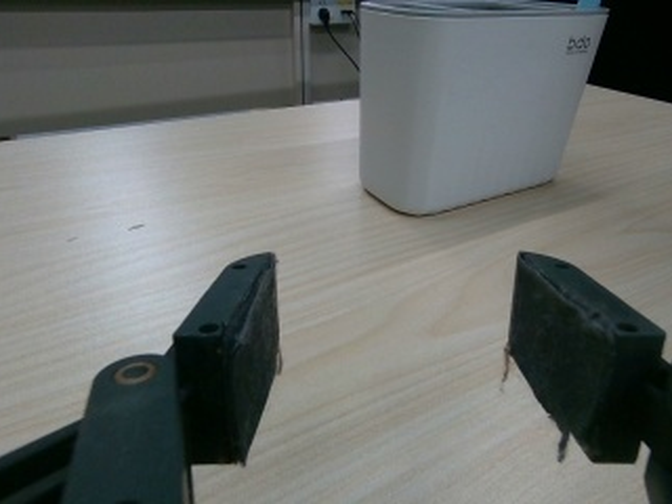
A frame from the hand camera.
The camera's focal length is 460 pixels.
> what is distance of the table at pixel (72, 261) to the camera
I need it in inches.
Looks like 9 inches.
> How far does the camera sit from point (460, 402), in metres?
About 0.16 metres.
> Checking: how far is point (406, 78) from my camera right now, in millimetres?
Point (406, 78) sits about 236 millimetres away.
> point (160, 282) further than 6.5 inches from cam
yes
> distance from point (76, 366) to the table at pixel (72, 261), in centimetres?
Estimated: 8 centimetres.
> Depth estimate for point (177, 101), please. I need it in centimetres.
About 144 centimetres.
